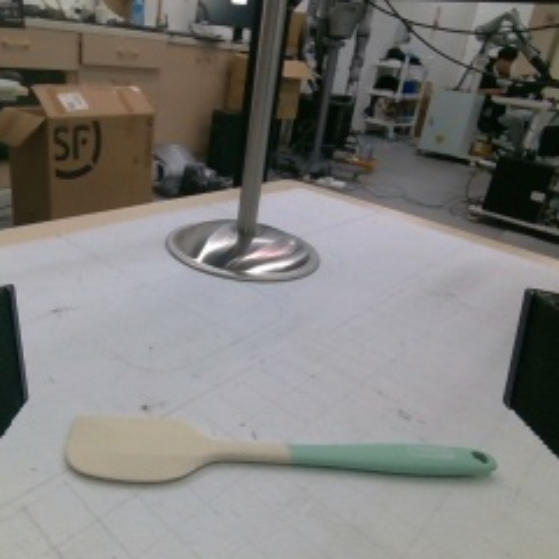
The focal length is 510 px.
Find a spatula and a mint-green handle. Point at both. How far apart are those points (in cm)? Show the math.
Spatula: at (122, 448), depth ≈ 24.2 cm
Mint-green handle: at (387, 460), depth ≈ 24.7 cm
Offset in the image plane ≈ 12.9 cm
Depth offset = 24.7 - 24.2 = 0.5 cm
Straight-line distance = √(offset in the image plane² + depth offset²) = √(12.9² + 0.5²) = 12.9 cm
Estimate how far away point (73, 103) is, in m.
1.858
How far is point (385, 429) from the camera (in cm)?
27.6
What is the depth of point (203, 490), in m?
0.225
